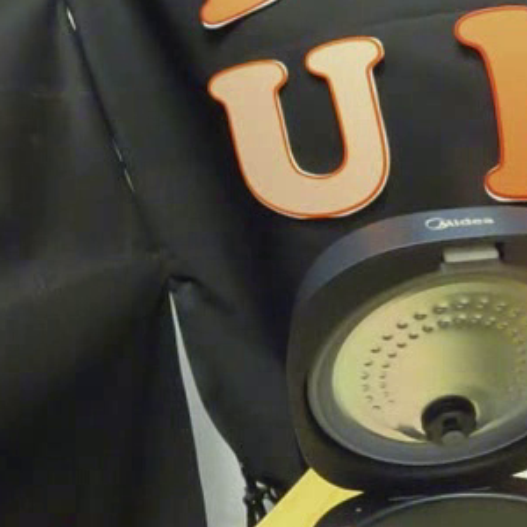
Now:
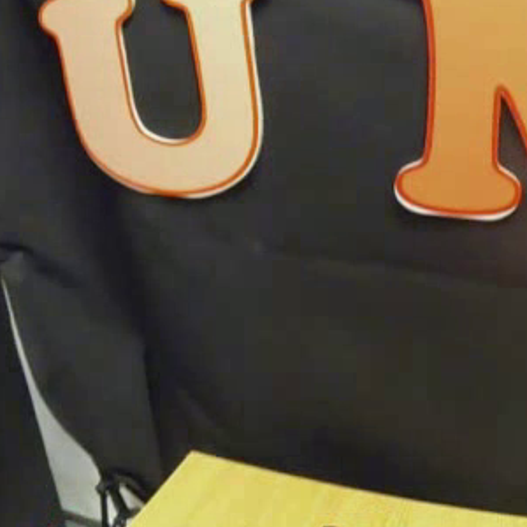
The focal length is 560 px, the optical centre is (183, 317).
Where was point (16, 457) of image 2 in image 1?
[174, 465]
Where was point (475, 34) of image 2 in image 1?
[518, 75]
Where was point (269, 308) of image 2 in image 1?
hidden
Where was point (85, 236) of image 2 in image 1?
[239, 270]
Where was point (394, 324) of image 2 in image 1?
hidden
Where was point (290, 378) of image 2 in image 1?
hidden
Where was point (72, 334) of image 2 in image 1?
[232, 350]
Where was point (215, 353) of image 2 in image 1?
hidden
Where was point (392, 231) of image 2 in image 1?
hidden
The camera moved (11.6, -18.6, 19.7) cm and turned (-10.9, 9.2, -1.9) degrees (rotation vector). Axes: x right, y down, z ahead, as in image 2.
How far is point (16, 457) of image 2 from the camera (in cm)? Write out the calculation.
Match in image 1: (174, 465)
Lens distortion: too large to triangulate
Depth ~ 113.1 cm
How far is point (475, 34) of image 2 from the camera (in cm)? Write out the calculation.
Match in image 1: (518, 75)
Lens distortion: too large to triangulate
Depth ~ 39.1 cm
